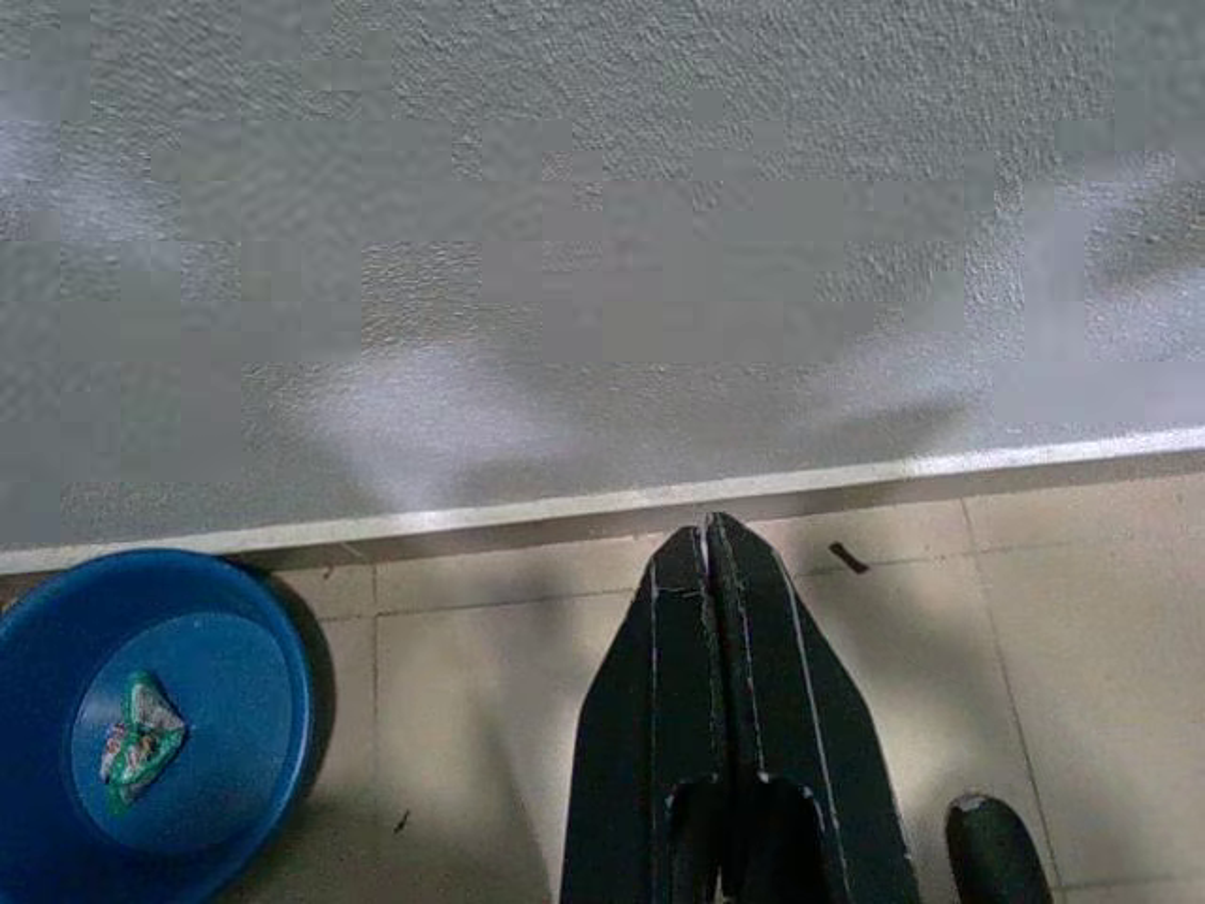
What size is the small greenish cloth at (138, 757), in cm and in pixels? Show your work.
Actual size ≈ 11.3 cm
Endpoints: (118, 813), (163, 691)
Size in the image = √((163 - 118)² + (813 - 691)²) = 130 px
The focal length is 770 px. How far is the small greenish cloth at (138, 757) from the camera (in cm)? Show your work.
Depth = focal length · actual size / size in the image = 770 · 11.3 / 130 = 66.9 cm
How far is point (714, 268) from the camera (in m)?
0.33
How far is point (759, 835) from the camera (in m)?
0.07
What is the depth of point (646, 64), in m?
0.22
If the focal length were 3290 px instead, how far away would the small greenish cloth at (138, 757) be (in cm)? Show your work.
Depth = focal length · actual size / size in the image = 3290 · 11.3 / 130 = 286.0 cm
